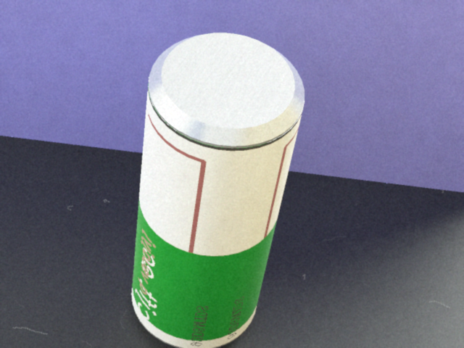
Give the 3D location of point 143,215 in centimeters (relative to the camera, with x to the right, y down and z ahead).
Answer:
(-3.3, 1.5, 41.1)

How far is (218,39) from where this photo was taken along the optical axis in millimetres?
384

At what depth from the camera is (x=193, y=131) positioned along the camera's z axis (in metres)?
0.358

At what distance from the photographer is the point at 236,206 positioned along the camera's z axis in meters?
0.383

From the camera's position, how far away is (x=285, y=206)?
1.683 ft

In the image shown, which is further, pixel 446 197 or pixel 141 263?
pixel 446 197

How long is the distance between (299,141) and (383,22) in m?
0.080

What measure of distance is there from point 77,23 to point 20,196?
0.086 metres

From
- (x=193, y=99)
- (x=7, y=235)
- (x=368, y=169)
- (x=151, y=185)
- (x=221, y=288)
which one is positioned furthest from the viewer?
(x=368, y=169)

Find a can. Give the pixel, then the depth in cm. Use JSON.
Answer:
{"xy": [212, 185], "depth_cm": 37.3}

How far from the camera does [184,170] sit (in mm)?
372

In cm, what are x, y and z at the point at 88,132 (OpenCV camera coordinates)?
(-6.7, -1.9, 51.5)

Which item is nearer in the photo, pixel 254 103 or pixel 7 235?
pixel 254 103

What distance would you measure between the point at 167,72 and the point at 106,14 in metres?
0.100

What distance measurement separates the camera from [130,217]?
49.9cm

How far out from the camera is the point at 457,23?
1.481ft

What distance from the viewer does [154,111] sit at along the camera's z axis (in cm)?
36.7

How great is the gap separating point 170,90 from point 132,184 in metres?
0.152
